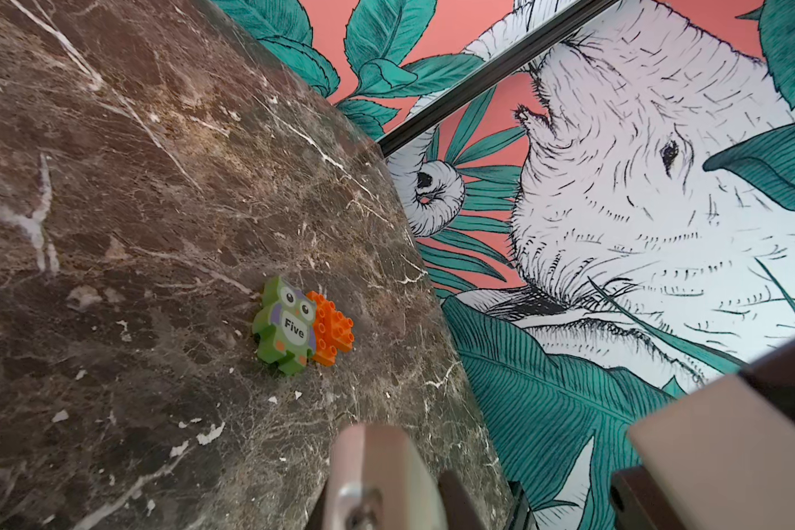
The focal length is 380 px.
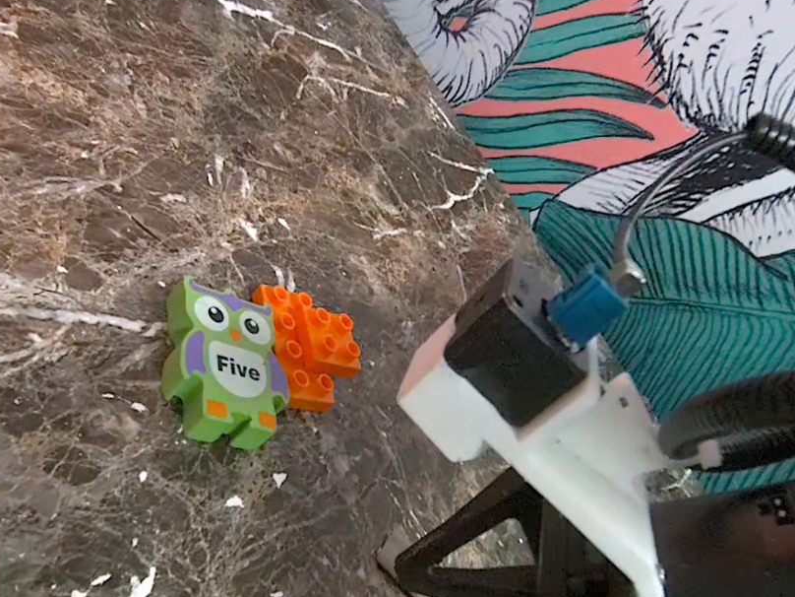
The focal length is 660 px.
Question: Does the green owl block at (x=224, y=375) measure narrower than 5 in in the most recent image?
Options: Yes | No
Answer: Yes

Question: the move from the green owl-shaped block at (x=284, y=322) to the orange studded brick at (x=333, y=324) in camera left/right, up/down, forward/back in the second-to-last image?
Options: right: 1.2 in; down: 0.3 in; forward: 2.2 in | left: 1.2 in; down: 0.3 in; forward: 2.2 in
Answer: right: 1.2 in; down: 0.3 in; forward: 2.2 in

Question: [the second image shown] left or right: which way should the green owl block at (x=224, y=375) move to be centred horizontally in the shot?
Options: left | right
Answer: right

